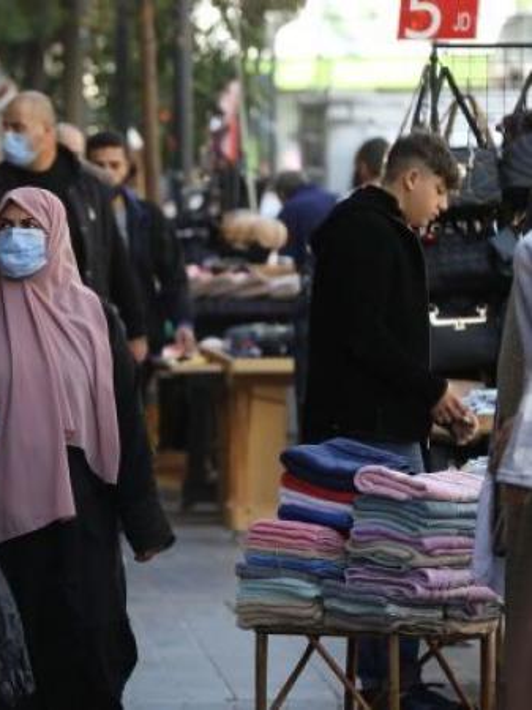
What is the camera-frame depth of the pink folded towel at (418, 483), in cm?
1320.1
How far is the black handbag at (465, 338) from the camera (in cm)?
1749.7
